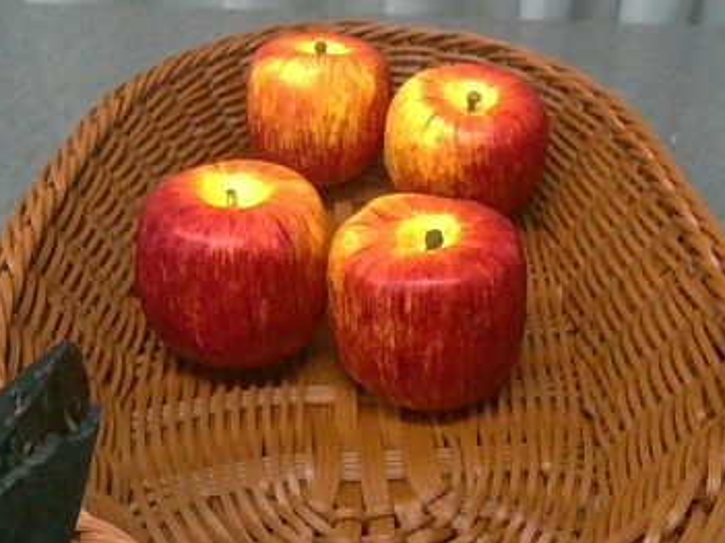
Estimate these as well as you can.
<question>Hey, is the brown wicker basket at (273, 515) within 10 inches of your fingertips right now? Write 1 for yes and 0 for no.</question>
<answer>1</answer>
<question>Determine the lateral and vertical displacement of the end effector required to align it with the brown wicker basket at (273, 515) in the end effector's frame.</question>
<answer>left: 1.2 inches and down: 5.5 inches</answer>
